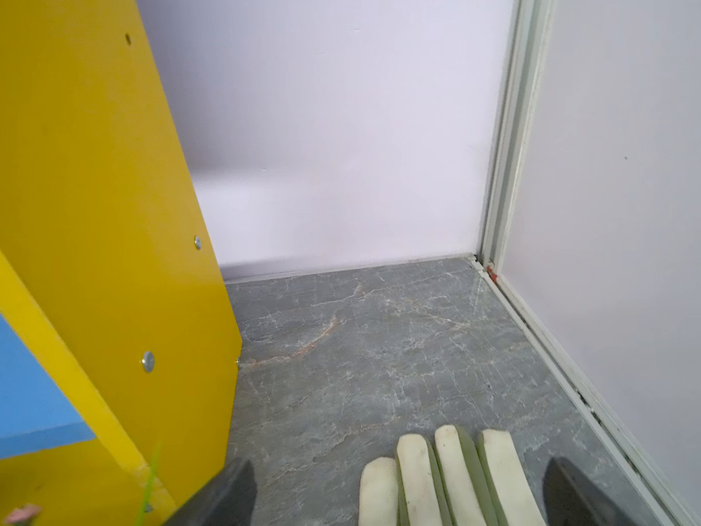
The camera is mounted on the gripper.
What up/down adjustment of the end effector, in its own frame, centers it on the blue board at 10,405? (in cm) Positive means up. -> -2.4
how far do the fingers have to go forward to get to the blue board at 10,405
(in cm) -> 4.9
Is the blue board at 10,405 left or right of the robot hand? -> left
